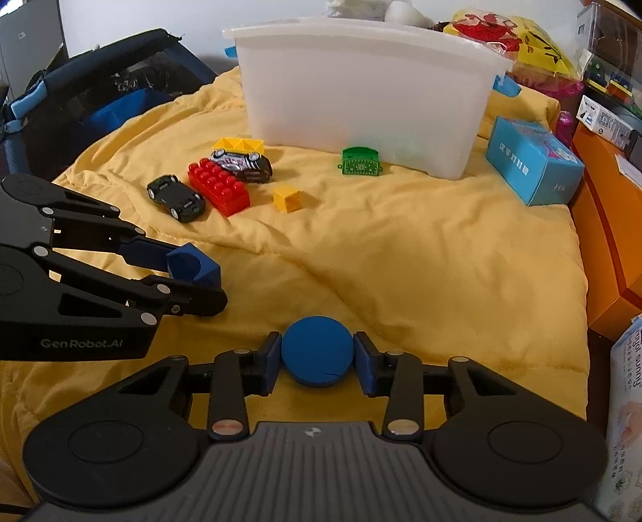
<question>Depth-wise, pixel (358, 316) or pixel (294, 120): which comes first? Tell me briefly.</question>
<answer>Should be pixel (358, 316).</answer>
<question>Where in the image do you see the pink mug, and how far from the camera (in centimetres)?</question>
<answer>I can't spot any pink mug.</answer>
<question>How far would I have to move to get from the blue disc at (316, 351) to pixel (564, 288) in a straight line (centimetres)? Tell me briefly.</question>
<answer>20.5 cm or so.</answer>
